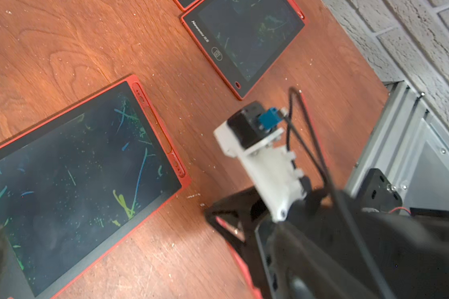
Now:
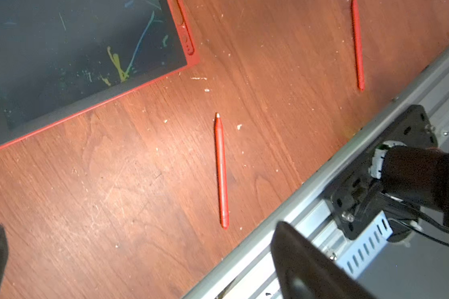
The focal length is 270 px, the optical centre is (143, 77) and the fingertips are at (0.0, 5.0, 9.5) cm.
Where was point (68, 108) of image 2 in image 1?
[86, 259]
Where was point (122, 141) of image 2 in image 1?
[137, 277]
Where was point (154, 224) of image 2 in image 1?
out of view
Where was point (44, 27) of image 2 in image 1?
[56, 188]
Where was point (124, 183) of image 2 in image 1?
out of view
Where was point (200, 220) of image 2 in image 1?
out of view
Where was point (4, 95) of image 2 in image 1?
[27, 263]
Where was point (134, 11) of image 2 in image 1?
[130, 151]
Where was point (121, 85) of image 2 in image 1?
[130, 222]
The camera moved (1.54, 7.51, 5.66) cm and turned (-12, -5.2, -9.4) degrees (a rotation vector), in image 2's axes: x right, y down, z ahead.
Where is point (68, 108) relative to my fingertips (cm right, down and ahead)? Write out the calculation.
In image 1: (86, 259)
Lens distortion: small, but non-square pixels can throw off triangulation
Estimated depth ≈ 25.2 cm
Right of the camera ≈ -7.0 cm
Down from the camera ≈ 2.7 cm
From the fingertips = (right, down, depth) − fingertips = (-7.0, 2.7, 25.2) − (0.0, 5.0, 9.5) = (-7.0, -2.3, 15.7) cm
Is that point where the fingertips would close? no
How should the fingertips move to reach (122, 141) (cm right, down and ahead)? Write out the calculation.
In image 1: (137, 277)
Lens distortion: small, but non-square pixels can throw off triangulation
Estimated depth ≈ 26.6 cm
Right of the camera ≈ -2.0 cm
Down from the camera ≈ 5.9 cm
From the fingertips = (right, down, depth) − fingertips = (-2.0, 5.9, 26.6) − (0.0, 5.0, 9.5) = (-2.0, 0.9, 17.1) cm
Is that point where the fingertips would close? no
